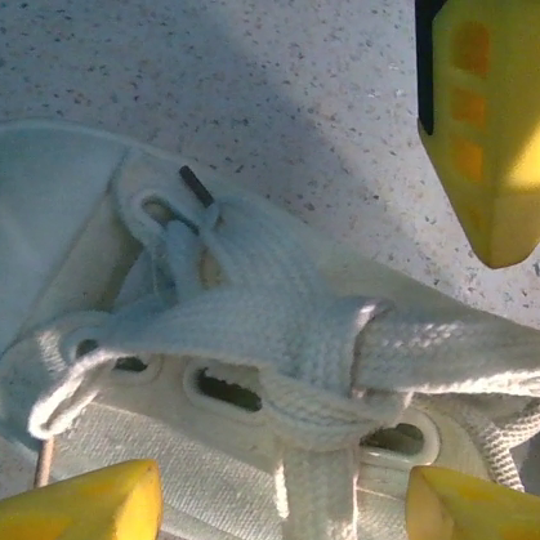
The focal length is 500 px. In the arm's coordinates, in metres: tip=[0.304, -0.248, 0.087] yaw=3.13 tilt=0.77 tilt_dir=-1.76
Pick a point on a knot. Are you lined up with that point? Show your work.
Knot: pixel (316, 355)
Where the gripper would land if lowered straight down: (283, 492)
Offset right in the image ≈ 0.003 m
Offset up in the image ≈ 0.022 m
Image right, in the arm's axes = (cos(yaw), sin(yaw)) = (cos(3.13), sin(3.13)) = (-1.000, 0.012)
Image up, in the arm's axes = (-sin(yaw), cos(yaw)) = (-0.012, -1.000)
Move = offset right * image right + offset up * image up = 0.003 * (-1.000, 0.012) + 0.022 * (-0.012, -1.000) = (-0.003, -0.022) m
Goal = tip + move = (0.304, -0.248) + (-0.003, -0.022) = (0.301, -0.270) m
Length of the move = sqrt((-0.003)^2 + (-0.022)^2) = 0.022 m
Lined up (within 0.02 m)? 0.022 >= 0.02, so no
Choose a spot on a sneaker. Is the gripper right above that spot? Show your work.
Sneaker: pixel (8, 258)
Where the gripper would land if lowered straight down: (283, 492)
Offset right in the image ≈ -0.064 m
Offset up in the image ≈ 0.051 m
Image right, in the arm's axes = (cos(yaw), sin(yaw)) = (cos(3.13), sin(3.13)) = (-1.000, 0.012)
Image up, in the arm's axes = (-sin(yaw), cos(yaw)) = (-0.012, -1.000)
Move = offset right * image right + offset up * image up = -0.064 * (-1.000, 0.012) + 0.051 * (-0.012, -1.000) = (0.063, -0.052) m
Goal = tip + move = (0.304, -0.248) + (0.063, -0.052) = (0.367, -0.300) m
Length of the move = sqrt(0.063^2 + (-0.052)^2) = 0.082 m
Lined up (within 0.02 m)? 0.082 >= 0.02, so no
